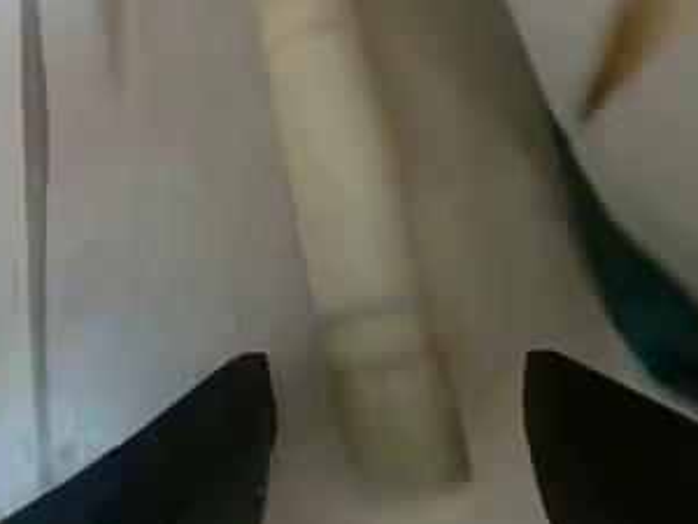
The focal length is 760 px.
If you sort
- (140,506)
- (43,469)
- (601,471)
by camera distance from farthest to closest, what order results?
(43,469) > (601,471) > (140,506)

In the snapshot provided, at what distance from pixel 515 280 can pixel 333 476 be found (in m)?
0.04

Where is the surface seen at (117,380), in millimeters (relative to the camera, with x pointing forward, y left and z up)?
(109, 34, -17)

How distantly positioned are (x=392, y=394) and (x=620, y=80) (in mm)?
53

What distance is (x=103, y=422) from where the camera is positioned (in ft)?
0.35

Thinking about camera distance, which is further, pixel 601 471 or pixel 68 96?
pixel 68 96

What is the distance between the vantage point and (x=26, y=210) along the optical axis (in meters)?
0.11

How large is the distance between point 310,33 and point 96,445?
70 millimetres

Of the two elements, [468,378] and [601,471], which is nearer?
[601,471]

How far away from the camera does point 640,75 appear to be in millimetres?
81

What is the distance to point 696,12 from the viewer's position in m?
0.07

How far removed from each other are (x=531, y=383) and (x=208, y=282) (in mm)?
49

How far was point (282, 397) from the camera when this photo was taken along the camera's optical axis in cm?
11.2

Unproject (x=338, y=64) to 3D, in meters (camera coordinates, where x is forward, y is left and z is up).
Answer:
(0.119, 0.002, 0.031)

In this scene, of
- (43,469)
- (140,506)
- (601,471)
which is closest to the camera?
(140,506)

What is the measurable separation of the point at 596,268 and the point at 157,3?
8.4 centimetres

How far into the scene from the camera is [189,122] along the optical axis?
0.12 meters

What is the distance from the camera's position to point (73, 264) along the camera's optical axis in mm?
111

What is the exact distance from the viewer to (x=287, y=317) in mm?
116

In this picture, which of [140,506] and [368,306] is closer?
[140,506]

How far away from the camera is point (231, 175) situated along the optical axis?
119mm

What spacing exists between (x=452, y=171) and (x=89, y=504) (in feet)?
0.27

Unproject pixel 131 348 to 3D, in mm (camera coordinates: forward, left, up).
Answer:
(110, 32, -13)
